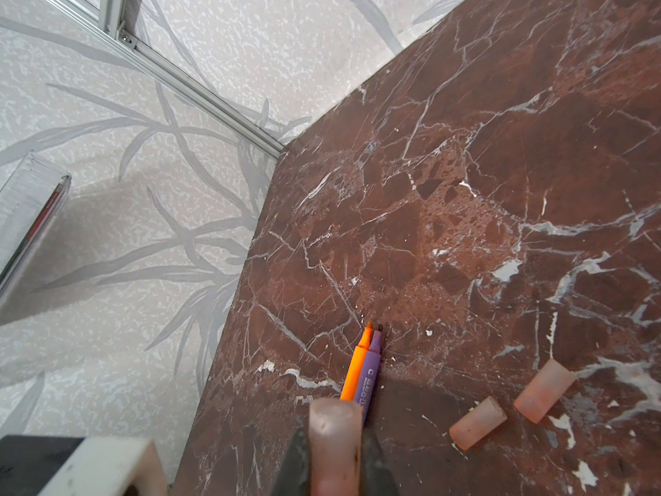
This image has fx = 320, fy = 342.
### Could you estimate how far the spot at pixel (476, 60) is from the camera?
0.370 m.

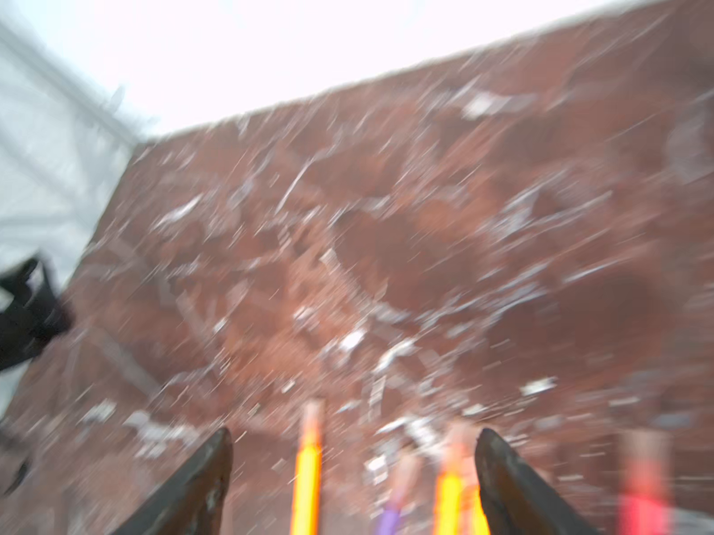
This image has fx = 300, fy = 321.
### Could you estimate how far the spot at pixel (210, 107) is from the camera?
0.577 m.

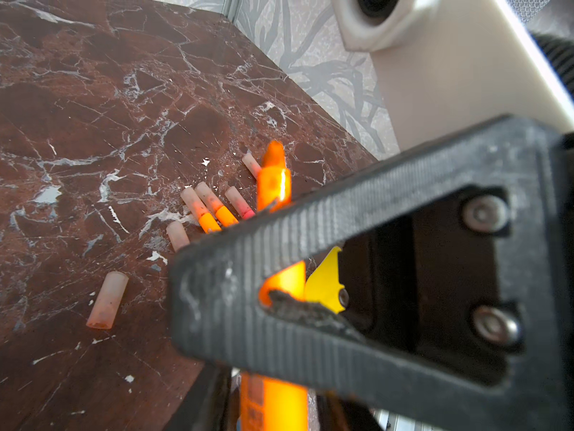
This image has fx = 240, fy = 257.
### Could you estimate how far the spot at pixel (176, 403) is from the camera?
0.166 m.

